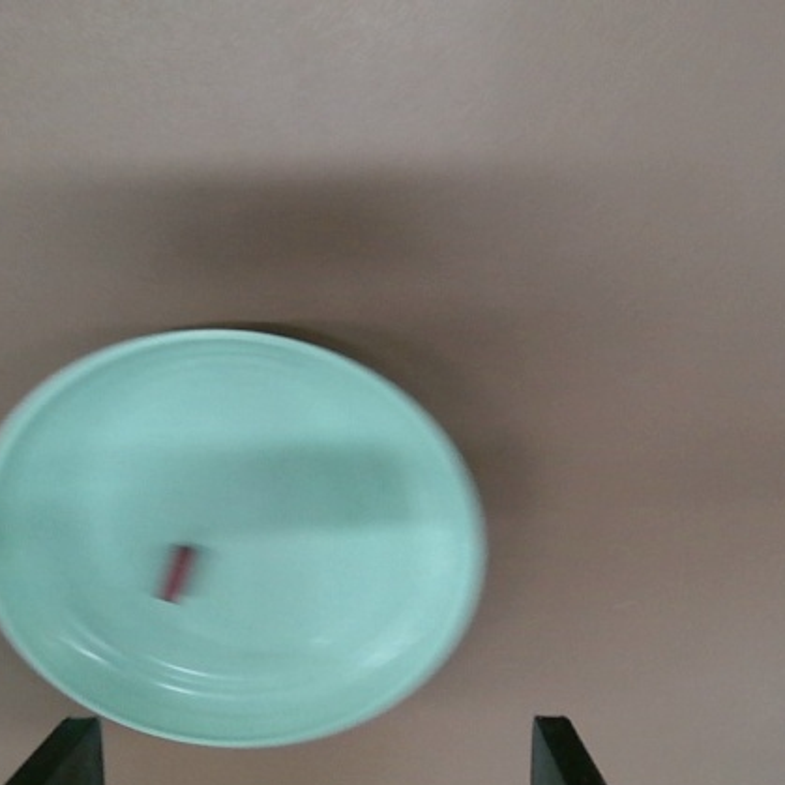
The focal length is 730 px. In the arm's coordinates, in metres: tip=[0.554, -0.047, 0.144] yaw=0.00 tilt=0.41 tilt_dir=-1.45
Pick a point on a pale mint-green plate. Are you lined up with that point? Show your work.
Pale mint-green plate: pixel (250, 448)
Spot straight below the gripper: (319, 444)
Error right in the picture: about -0.028 m
Error up in the picture: about -0.001 m
Picture right, in the arm's axes = (cos(yaw), sin(yaw)) = (cos(0.00), sin(0.00)) = (1.000, 0.000)
Picture up, in the arm's axes = (-sin(yaw), cos(yaw)) = (0.000, 1.000)
Move = error right * picture right + error up * picture up = -0.028 * (1.000, 0.000) + (-0.001) * (0.000, 1.000) = (-0.028, -0.001) m
Goal = tip + move = (0.554, -0.047) + (-0.028, -0.001) = (0.526, -0.048) m
Length of the move = sqrt((-0.028)^2 + (-0.001)^2) = 0.028 m
Lined up (within 0.02 m)? 0.028 >= 0.02, so no
